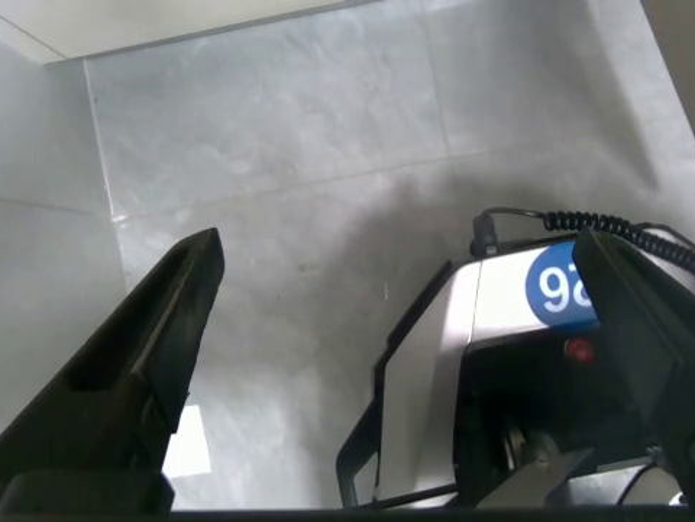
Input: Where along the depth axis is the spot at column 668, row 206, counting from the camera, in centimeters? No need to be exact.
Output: about 75 cm
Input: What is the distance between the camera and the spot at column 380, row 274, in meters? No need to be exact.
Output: about 0.77 m
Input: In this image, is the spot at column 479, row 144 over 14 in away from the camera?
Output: yes
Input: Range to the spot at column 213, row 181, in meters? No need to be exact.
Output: about 0.79 m
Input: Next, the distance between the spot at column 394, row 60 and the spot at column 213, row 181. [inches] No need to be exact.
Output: about 14 in
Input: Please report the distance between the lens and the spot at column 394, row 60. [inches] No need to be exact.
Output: about 30 in
